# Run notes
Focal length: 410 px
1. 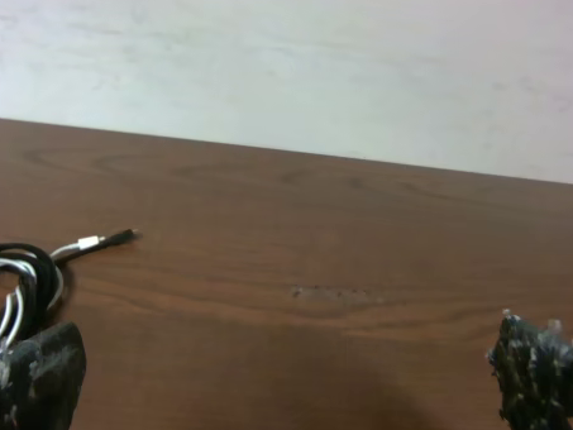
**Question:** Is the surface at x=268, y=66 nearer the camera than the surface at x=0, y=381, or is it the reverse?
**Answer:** surface at x=0, y=381

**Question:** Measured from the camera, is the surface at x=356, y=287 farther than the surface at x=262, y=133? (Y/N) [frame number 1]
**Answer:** N.

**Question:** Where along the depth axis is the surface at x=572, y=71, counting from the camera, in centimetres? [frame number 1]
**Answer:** 55.2

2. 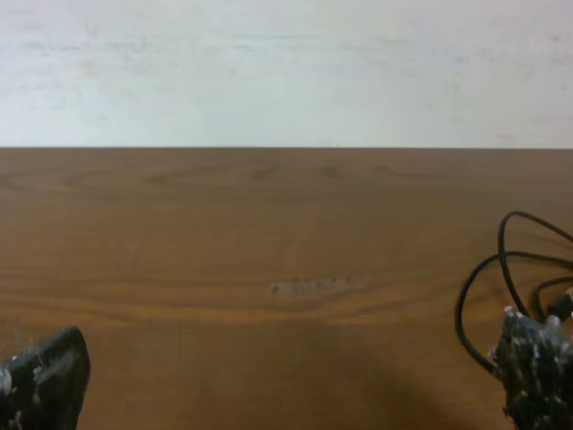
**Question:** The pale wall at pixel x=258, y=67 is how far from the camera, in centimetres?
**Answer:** 55.6

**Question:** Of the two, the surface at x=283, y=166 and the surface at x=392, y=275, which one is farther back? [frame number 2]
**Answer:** surface at x=283, y=166

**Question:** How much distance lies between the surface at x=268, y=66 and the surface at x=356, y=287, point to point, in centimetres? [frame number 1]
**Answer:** 33.5

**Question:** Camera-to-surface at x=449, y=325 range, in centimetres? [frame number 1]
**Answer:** 34.4

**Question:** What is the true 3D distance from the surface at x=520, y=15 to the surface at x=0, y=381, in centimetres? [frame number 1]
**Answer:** 63.3

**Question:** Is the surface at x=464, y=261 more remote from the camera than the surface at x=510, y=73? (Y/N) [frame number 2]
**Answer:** N.

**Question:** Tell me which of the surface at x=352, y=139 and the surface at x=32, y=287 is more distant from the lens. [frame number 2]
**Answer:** surface at x=352, y=139

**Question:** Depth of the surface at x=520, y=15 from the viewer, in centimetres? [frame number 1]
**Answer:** 51.9

